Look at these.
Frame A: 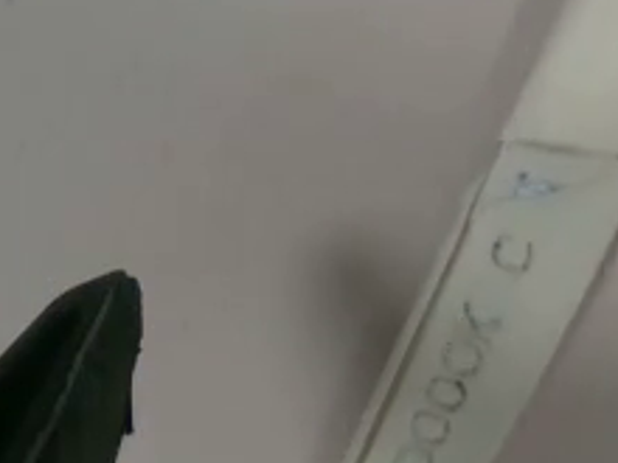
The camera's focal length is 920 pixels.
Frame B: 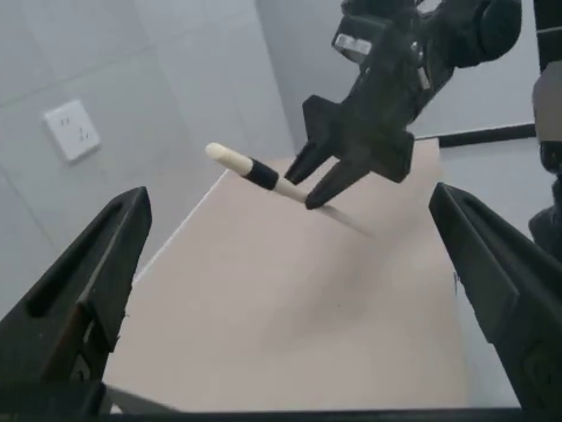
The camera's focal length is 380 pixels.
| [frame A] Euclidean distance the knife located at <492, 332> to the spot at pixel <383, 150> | 4.3 cm |
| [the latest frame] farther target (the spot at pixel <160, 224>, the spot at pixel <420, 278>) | the spot at pixel <160, 224> |
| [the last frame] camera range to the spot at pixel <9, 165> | 55.4 cm |
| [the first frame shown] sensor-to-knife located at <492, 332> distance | 18.1 cm |
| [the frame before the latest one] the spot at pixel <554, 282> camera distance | 17.7 cm |
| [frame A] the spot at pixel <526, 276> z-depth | 17.9 cm |
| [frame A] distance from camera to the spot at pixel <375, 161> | 18.7 cm |
